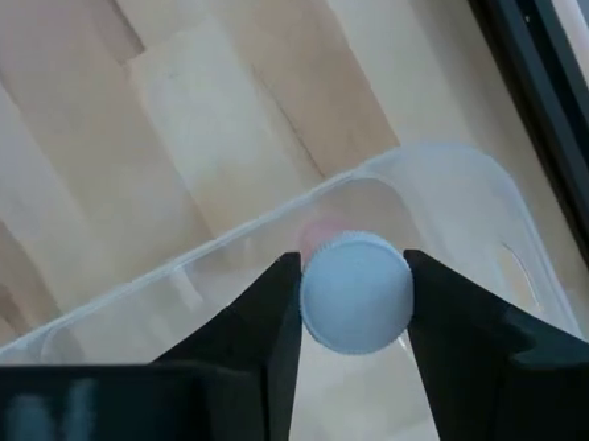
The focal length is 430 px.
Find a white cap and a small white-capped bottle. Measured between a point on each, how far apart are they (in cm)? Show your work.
White cap: at (321, 300), depth ≈ 9.2 cm
Small white-capped bottle: at (354, 293), depth ≈ 9.2 cm
Gap across the image ≈ 0.7 cm
Depth gap = 9.2 - 9.2 = 0.0 cm
Total distance = √(gap across the image² + depth gap²) = √(0.7² + 0.0²) = 0.7 cm
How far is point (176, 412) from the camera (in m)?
0.036
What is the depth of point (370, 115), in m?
0.182
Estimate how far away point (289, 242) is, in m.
0.186
